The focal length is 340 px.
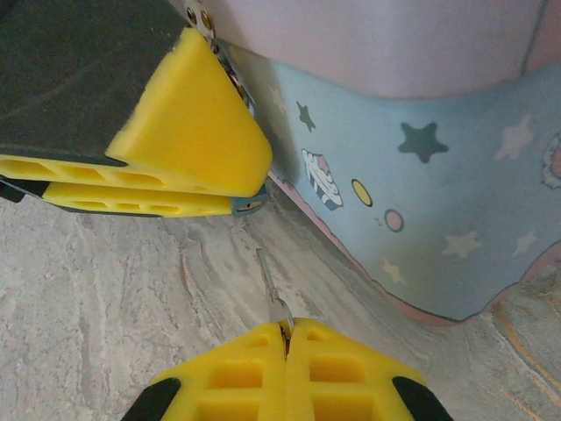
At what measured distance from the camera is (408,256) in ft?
0.252

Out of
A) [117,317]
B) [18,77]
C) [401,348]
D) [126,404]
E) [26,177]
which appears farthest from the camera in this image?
[117,317]

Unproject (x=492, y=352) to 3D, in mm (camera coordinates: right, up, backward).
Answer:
(67, -45, -108)

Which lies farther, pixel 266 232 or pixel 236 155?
pixel 266 232

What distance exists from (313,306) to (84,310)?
12.0 centimetres

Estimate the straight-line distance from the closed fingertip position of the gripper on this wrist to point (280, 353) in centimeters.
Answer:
2.1

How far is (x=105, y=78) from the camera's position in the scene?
71mm

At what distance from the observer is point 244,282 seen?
0.152 meters

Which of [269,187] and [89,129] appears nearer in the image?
[89,129]

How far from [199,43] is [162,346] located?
0.408ft

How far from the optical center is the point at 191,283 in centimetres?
16.1

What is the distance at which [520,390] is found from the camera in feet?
0.329

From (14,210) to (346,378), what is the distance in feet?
0.910

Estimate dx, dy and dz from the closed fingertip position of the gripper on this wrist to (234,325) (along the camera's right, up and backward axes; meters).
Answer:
(-0.021, -0.012, -0.049)

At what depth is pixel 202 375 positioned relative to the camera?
0.065 meters

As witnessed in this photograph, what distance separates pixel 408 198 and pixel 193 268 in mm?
125

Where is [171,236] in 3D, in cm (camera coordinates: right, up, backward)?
(-5.9, -1.4, -18.2)

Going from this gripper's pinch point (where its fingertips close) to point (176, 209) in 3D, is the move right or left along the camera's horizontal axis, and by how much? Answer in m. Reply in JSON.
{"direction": "left", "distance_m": 0.038}

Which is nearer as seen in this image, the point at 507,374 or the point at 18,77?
the point at 18,77

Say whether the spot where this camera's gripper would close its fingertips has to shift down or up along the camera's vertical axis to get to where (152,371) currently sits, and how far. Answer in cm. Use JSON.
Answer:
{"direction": "down", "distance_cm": 3.2}

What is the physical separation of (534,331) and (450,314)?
45 millimetres

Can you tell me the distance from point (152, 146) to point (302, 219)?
97mm

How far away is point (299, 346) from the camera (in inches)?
2.98

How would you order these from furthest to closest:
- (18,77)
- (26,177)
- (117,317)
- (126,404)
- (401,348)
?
(117,317), (126,404), (401,348), (26,177), (18,77)

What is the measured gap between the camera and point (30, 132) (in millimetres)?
66

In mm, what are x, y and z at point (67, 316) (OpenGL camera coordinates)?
(-111, -54, -175)

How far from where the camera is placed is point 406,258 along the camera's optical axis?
0.255 feet
